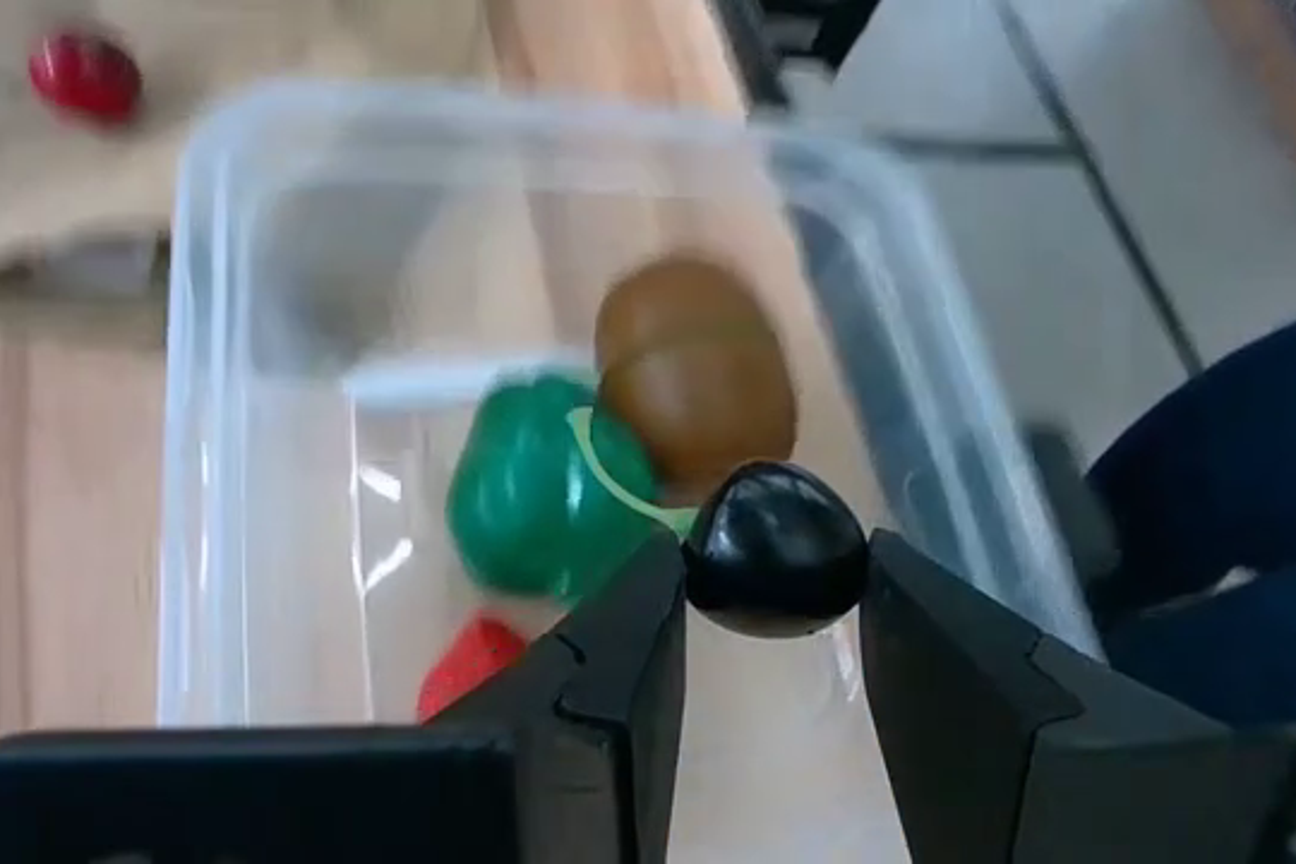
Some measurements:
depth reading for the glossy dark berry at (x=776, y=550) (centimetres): 10.0
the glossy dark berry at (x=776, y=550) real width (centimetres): 2.4
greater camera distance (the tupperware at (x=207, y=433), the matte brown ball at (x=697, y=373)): matte brown ball
